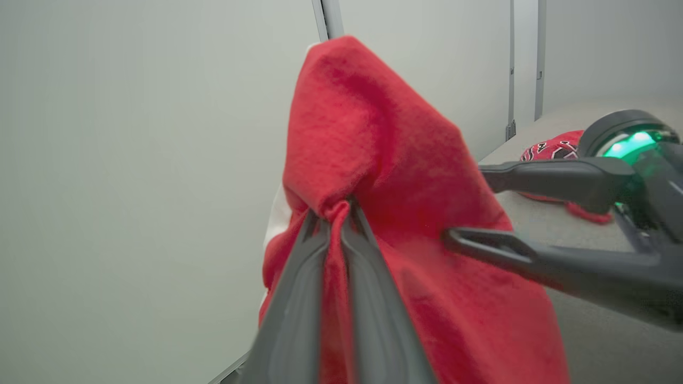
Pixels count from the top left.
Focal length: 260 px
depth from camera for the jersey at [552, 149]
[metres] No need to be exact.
It's about 0.40 m away.

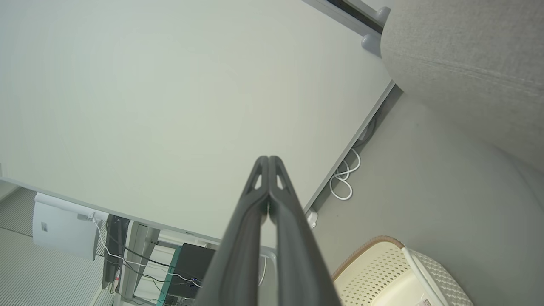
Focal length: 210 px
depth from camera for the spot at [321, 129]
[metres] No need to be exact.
It's about 0.73 m away.

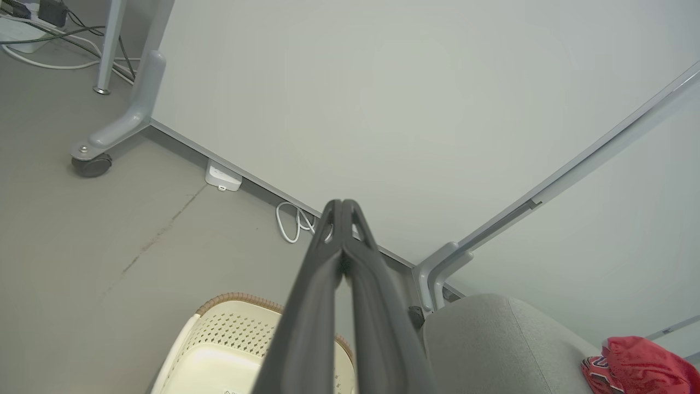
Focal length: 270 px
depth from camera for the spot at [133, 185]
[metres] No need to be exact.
It's about 0.59 m away.

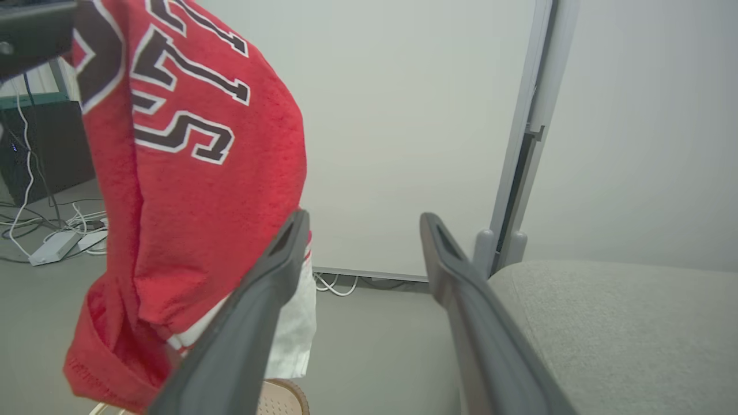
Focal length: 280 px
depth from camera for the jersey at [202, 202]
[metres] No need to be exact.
It's about 0.13 m away.

